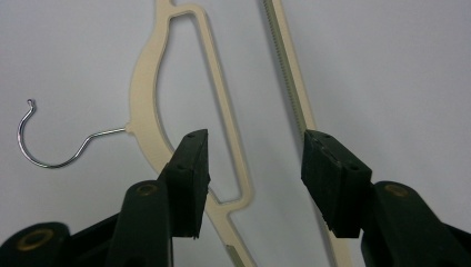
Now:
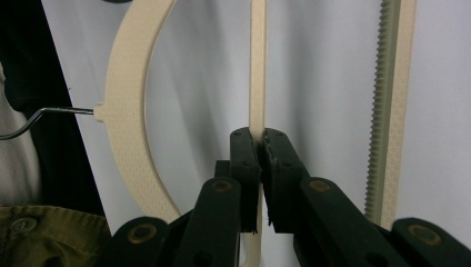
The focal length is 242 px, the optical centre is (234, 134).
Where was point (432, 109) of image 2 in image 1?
[260, 109]
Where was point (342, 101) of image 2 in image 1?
[190, 124]
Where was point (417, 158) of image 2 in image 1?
[264, 150]
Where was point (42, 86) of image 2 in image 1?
out of view
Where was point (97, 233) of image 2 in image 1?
out of view
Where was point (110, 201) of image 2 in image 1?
out of view
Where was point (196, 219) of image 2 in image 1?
on the gripper
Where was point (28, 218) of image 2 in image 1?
out of view
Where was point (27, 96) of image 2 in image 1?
out of view
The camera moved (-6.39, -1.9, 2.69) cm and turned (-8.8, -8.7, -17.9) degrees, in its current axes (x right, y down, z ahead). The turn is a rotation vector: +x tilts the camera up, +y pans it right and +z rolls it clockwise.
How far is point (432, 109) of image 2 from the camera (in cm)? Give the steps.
Same point in image 1: (260, 109)
Lens distortion: small
With the camera's turn undone = (260, 109) rotated by (8.8, 8.7, 17.9) degrees = (312, 85)
Shift in x = 312 − 432 = -120 px
Pixels from centre = 312 − 234 = 78 px
Depth = (focal length × move right − pixels from centre × move ahead) / shift = (242 × (-6.39) − 78 × 2.69) / (-120) = (-1546.38 − 209.82) / (-120) = -1756.2 / (-120) = 14.6 cm
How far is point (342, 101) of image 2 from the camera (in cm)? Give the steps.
Same point in image 1: (190, 124)
Lens distortion: small
With the camera's turn undone = (190, 124) rotated by (8.8, 8.7, 17.9) degrees = (237, 80)
Shift in x = 237 − 342 = -105 px
Pixels from centre = 237 − 234 = 3 px
Depth = (focal length × move right − pixels from centre × move ahead) / shift = (242 × (-6.39) − 3 × 2.69) / (-105) = (-1546.38 − 8.07) / (-105) = -1554.45 / (-105) = 14.8 cm
